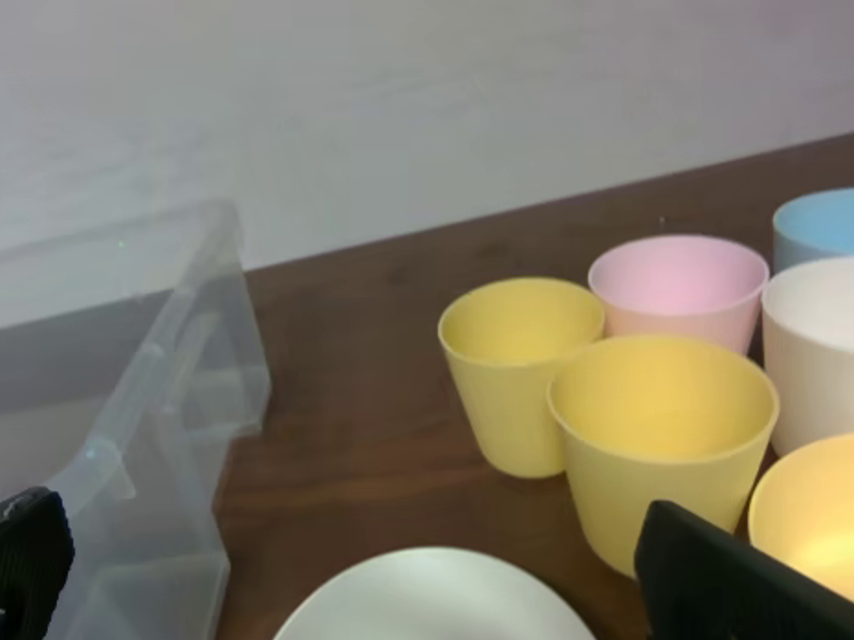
For the blue bowl at column 849, row 220 and the yellow bowl at column 845, row 497, the object farther from the fingertips of the gripper is the blue bowl.
For the smaller yellow cup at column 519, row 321 and the container at column 849, row 305, the object farther from the fingertips of the gripper is the container.
